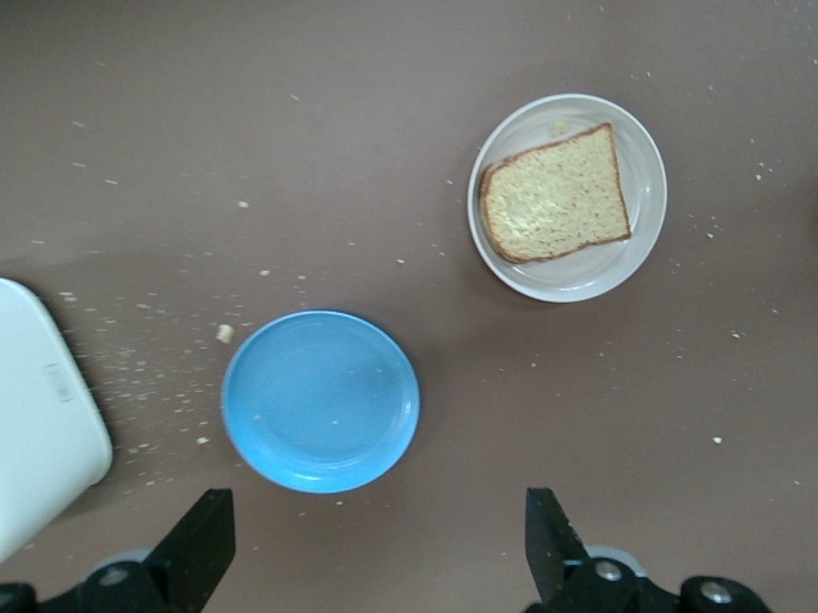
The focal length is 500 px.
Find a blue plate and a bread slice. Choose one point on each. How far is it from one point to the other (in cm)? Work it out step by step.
Blue plate: pixel (322, 395), depth ≈ 52.0 cm
Bread slice: pixel (552, 201), depth ≈ 48.0 cm
Difference in the image plane ≈ 30.2 cm
Depth difference = 52.0 - 48.0 = 4.0 cm
Distance = sqrt(difference in the image plane^2 + depth difference^2) = sqrt(30.2^2 + 4.0^2) = 30.5 cm
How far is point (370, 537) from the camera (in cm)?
56.3
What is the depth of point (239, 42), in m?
0.453
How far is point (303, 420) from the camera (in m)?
0.524
